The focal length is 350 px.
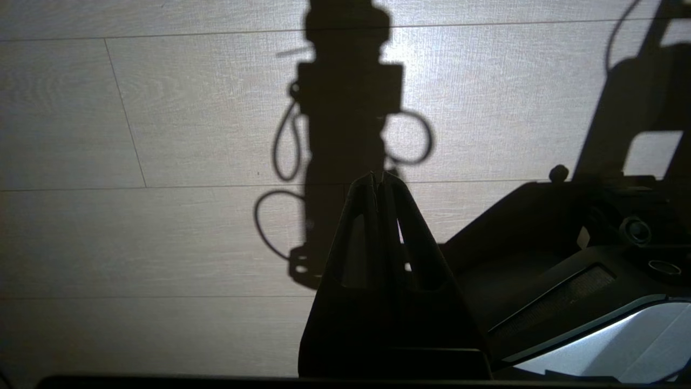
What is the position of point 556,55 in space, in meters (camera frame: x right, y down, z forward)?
(0.254, -0.174, 0.419)

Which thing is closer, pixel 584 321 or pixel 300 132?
pixel 584 321

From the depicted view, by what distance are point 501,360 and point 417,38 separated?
1.172 feet

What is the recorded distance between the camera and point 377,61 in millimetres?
427

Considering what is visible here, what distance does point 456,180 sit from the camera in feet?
1.592

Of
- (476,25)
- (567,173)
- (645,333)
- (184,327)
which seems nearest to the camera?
(645,333)

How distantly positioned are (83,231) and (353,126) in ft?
1.467

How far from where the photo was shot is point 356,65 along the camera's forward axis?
0.430 m

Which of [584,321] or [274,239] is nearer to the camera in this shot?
[584,321]

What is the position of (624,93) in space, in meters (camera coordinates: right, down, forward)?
(0.348, -0.133, 0.433)

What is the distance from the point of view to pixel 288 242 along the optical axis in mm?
529

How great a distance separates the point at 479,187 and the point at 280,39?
325 millimetres

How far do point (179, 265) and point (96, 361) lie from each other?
305 mm

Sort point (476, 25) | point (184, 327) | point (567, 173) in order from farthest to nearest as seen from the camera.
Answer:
point (184, 327) → point (567, 173) → point (476, 25)

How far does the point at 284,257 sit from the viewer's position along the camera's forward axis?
0.540 m

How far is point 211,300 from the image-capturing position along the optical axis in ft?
1.905

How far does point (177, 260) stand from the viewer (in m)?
0.549

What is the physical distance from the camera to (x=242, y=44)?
0.423m

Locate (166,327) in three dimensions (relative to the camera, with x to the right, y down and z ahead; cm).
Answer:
(-31.5, 22.5, 61.0)

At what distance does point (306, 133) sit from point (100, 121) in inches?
10.93

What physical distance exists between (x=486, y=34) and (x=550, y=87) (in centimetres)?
10.7

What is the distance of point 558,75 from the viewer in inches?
16.83

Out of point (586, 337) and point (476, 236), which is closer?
point (586, 337)
